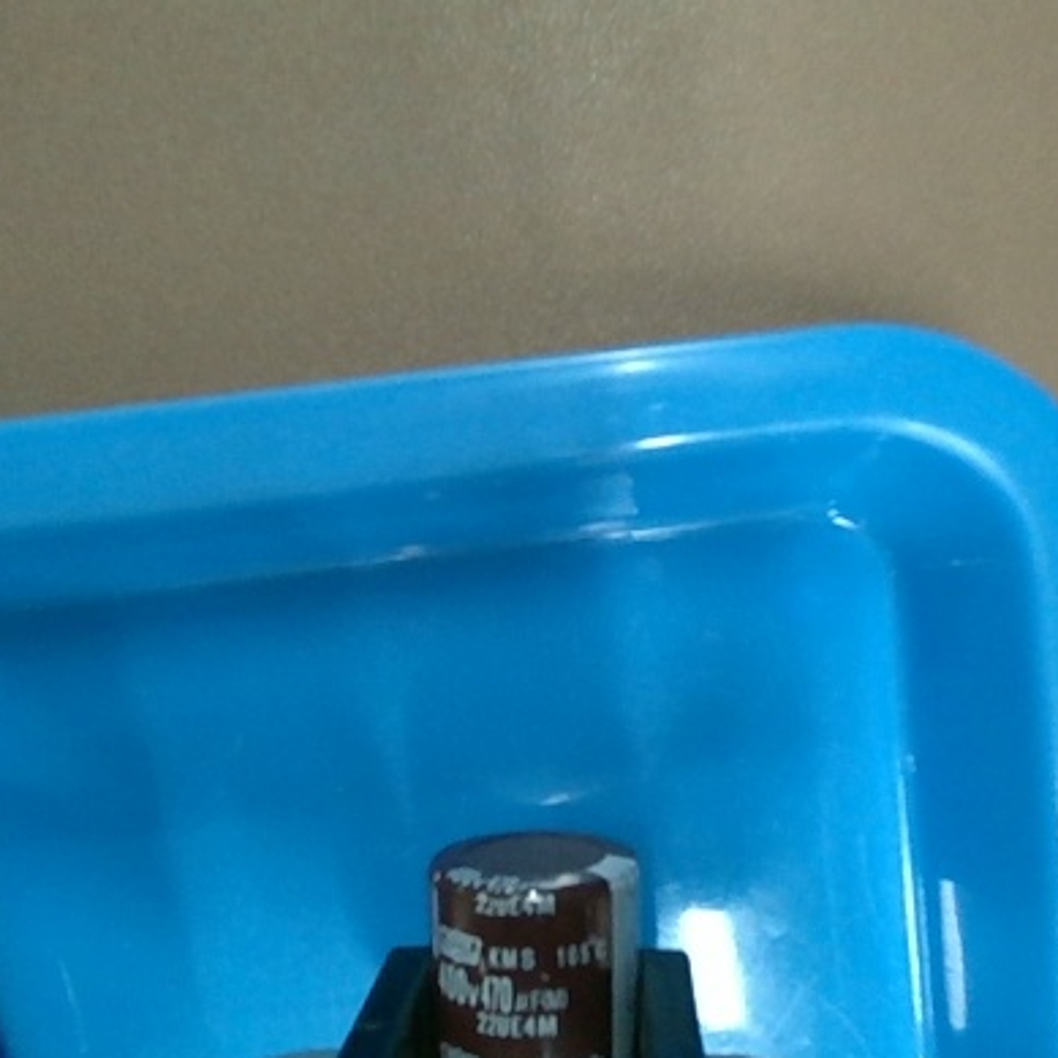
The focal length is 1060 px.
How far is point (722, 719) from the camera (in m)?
0.17
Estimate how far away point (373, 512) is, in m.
0.14
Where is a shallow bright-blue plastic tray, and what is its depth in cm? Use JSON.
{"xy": [1026, 529], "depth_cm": 13.9}
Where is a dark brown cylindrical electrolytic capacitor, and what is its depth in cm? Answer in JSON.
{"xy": [531, 1018], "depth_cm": 13.6}
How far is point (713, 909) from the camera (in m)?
0.17
